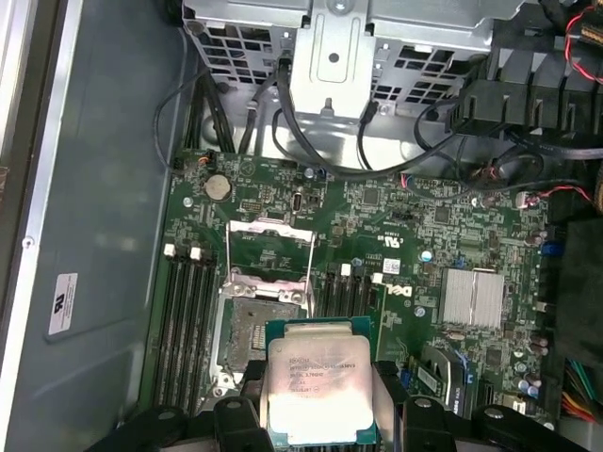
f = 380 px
How far off is the cpu at <320, 380> from whoever took this picture? Answer in metres. Return JSON. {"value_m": 0.153}
How far off is pixel <83, 236> from whoever took this picture? Answer in metres. Return JSON. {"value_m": 0.197}
How far off is pixel <490, 331> from whoever took this picture? Answer in metres. Return JSON. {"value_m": 0.291}
How far off is pixel <289, 141> from whoever took this picture? Answer in metres. Return JSON. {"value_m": 0.319}
How far off is pixel <134, 428> from whoever took this picture? Answer in metres. Return JSON. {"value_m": 0.099}
How far off is pixel <27, 191> from whoever took this picture? Answer in metres. Return JSON. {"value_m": 0.154}
How far away does pixel <277, 41> sit from the point where this was shot? Answer in metres. Return JSON. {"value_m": 0.247}
In this photo, does pixel <361, 177> lie less than 0.6 m from the point the shot was taken from? Return JSON. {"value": true}
